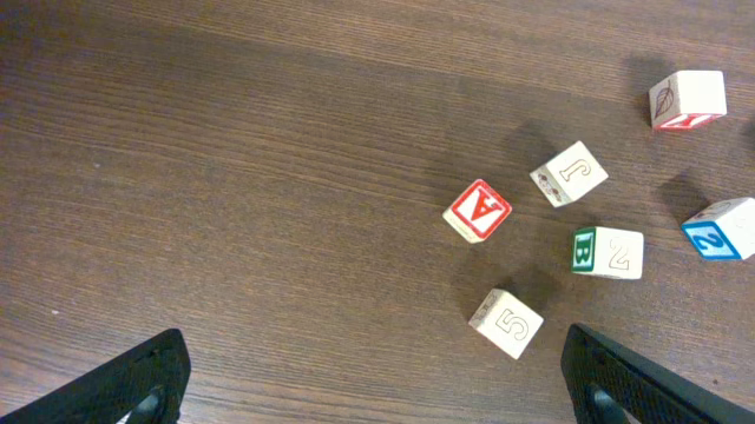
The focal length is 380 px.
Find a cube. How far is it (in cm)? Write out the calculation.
Position in the image: (688, 95)
Edge pixels: (685, 70), (690, 129)
Size in the image = sqrt((690 - 685)**2 + (129 - 70)**2) = 59 px
True size ~ 4.3 cm
Depth = focal length * true size / size in the image = 380 * 4.3 / 59 = 27.7 cm
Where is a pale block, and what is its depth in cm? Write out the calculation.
Position in the image: (609, 247)
Edge pixels: (605, 277), (611, 229)
Size in the image = sqrt((611 - 605)**2 + (277 - 229)**2) = 48 px
True size ~ 3.1 cm
Depth = focal length * true size / size in the image = 380 * 3.1 / 48 = 24.5 cm
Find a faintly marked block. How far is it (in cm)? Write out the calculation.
Position in the image: (504, 319)
Edge pixels: (492, 341), (521, 302)
Size in the image = sqrt((521 - 492)**2 + (341 - 302)**2) = 49 px
True size ~ 3.0 cm
Depth = focal length * true size / size in the image = 380 * 3.0 / 49 = 23.3 cm
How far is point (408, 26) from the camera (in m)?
0.300
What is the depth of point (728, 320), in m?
0.265
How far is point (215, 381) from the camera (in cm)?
25.9
